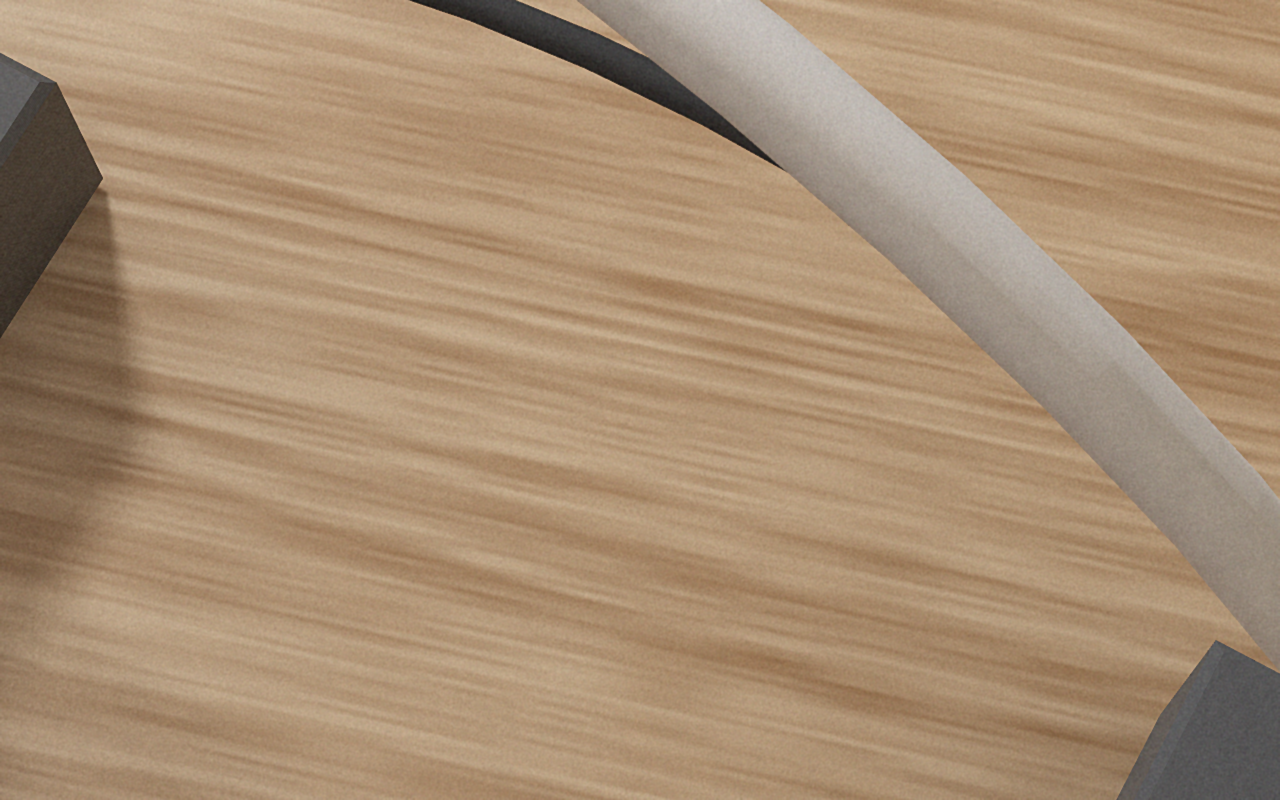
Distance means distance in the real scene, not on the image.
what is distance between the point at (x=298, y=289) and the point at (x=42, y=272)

5.0cm.

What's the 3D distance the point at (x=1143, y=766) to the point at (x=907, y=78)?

15.5cm.

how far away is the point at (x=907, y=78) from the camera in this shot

62.6cm.

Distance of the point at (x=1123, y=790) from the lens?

57.2cm.

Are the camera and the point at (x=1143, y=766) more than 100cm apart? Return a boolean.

False

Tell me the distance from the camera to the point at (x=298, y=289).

61.5cm.

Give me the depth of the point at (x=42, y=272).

61.4cm.

